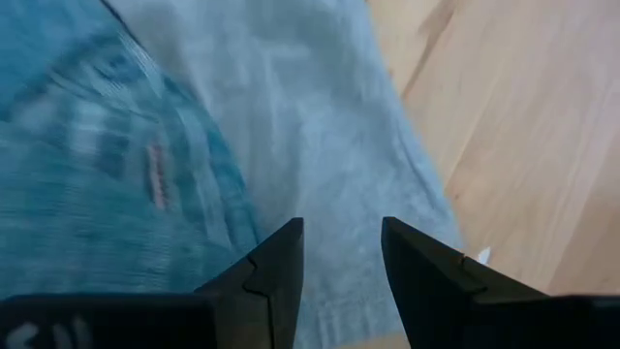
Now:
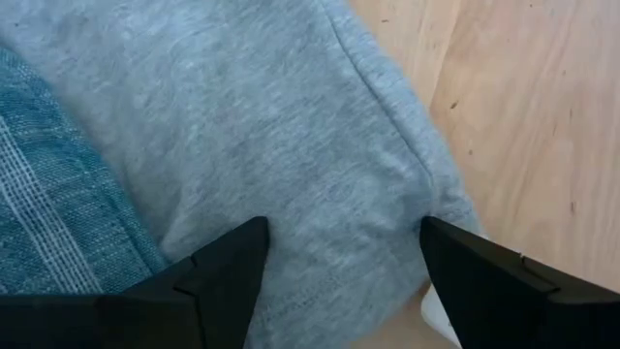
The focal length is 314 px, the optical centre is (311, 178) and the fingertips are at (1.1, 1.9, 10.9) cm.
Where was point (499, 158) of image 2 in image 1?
[479, 235]
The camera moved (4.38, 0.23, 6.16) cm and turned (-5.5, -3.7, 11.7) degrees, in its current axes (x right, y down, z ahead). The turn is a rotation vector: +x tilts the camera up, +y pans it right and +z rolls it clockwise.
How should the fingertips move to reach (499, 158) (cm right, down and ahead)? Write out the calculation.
Match in image 1: (479, 235)
Lens distortion: small
Without the rotation = (479, 235) rotated by (5.5, 3.7, -11.7) degrees = (510, 168)
Parallax in x = 510 - 499 = 11 px
Pixels from centre = 510 - 311 = 199 px
Depth = (focal length * move right - pixels from centre * move ahead) / parallax = (314 * 4.38 - 199 * 6.16) / 11 = (1375.32 - 1225.84) / 11 = 149.48 / 11 = 13.6 cm
Right of the camera = (x - centre x) * depth / focal length = (499 - 311) * 13.6 / 314 = 8.1 cm
Down from the camera = (y - centre y) * depth / focal length = (158 - 178) * 13.6 / 314 = -0.9 cm
Offset = (right, down, depth) - fingertips = (8.1, -0.9, 13.6) - (1.1, 1.9, 10.9) = (7.0, -2.8, 2.7) cm
Between the fingers? no
